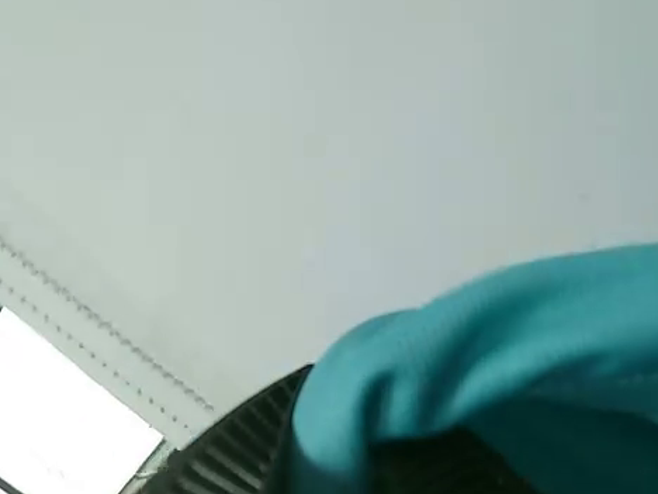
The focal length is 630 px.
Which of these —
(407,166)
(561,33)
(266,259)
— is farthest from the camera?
(266,259)

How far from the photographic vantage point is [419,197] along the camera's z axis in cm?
51.8

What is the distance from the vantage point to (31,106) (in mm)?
592

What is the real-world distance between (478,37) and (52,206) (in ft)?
1.34

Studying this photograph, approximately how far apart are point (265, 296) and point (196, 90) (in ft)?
0.62

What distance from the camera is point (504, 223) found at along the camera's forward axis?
0.51 meters

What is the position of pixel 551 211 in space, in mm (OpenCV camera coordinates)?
(177, -28, 495)

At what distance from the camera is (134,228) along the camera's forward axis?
599 mm

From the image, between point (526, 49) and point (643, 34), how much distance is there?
8.2cm

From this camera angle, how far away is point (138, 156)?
580 mm

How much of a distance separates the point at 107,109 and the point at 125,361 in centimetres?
24.2

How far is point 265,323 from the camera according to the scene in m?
0.59

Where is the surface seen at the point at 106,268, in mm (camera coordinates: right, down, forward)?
(-210, 20, 616)

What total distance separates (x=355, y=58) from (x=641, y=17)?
214 millimetres

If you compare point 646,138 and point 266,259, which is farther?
point 266,259

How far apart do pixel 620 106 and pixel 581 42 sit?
5.6cm

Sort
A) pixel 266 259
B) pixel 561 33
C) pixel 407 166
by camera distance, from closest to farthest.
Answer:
pixel 561 33 → pixel 407 166 → pixel 266 259

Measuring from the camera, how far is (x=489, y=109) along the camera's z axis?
493mm

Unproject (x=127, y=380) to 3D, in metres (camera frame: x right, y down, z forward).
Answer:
(-0.201, 0.134, 0.645)

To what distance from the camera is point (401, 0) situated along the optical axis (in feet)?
1.62

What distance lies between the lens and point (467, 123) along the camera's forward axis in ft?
1.64

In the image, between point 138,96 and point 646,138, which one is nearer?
point 646,138

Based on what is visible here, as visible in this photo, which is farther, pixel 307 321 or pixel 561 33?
pixel 307 321
